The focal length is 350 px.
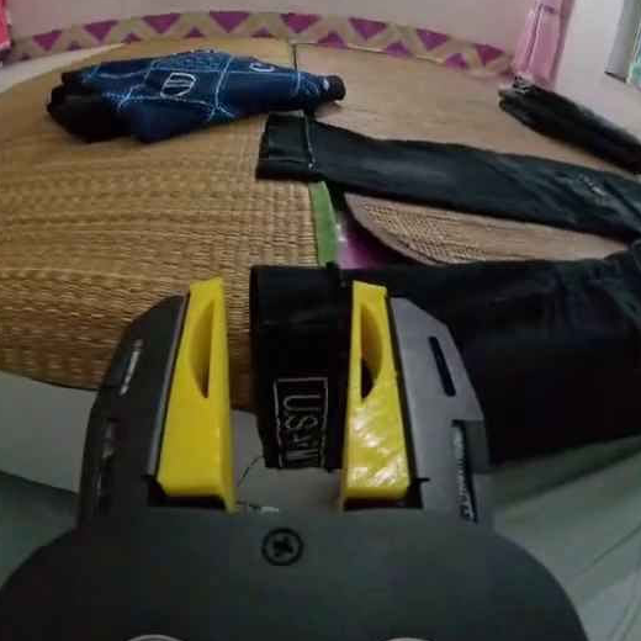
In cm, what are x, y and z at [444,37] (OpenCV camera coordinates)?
(102.1, -215.0, 204.2)

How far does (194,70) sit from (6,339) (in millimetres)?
555

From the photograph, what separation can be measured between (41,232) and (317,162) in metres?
0.341

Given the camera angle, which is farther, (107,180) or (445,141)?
(445,141)

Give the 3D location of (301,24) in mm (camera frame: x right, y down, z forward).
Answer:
(-101, -2118, 1923)

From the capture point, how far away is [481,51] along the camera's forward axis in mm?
2114

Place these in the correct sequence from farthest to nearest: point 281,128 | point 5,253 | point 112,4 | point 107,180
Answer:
1. point 112,4
2. point 281,128
3. point 107,180
4. point 5,253

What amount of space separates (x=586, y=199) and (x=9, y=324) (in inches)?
33.62

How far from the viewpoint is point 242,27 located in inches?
74.43

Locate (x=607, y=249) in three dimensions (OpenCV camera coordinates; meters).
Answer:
(0.440, -0.093, 0.421)

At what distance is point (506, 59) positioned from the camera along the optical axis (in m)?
2.148

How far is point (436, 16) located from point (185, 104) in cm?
267.5

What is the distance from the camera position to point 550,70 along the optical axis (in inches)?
74.02

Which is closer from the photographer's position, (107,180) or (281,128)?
(107,180)

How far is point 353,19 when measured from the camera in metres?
1.926

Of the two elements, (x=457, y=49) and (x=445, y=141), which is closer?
(x=445, y=141)

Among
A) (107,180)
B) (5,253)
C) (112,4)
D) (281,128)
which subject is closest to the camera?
(5,253)

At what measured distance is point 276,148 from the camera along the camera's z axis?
0.427m

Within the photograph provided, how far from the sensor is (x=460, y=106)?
919mm

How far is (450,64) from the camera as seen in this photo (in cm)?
221.1

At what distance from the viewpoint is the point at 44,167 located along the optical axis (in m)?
0.365

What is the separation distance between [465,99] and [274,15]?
5.925 feet

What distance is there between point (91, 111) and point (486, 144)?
780 millimetres
